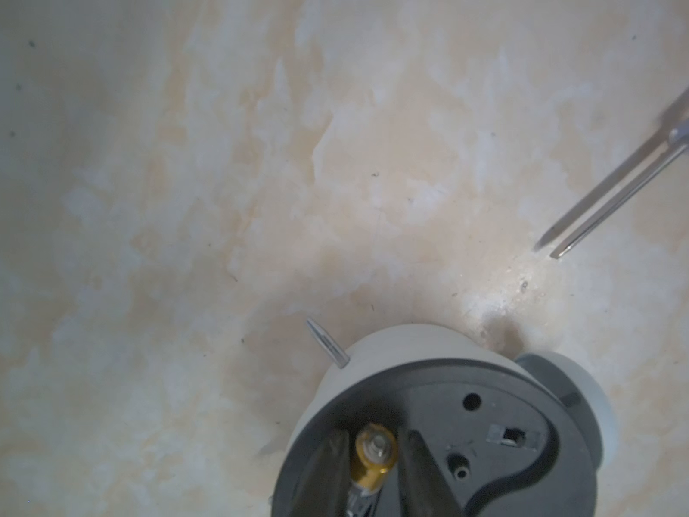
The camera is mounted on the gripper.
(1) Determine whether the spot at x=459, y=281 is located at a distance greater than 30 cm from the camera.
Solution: nope
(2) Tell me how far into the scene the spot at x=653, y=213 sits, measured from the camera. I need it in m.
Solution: 0.12 m
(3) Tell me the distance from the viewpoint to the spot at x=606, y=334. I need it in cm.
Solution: 13 cm
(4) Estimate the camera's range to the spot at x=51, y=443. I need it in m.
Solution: 0.15 m
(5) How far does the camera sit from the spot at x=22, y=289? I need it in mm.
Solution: 132 mm
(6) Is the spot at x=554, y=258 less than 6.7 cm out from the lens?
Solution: nope
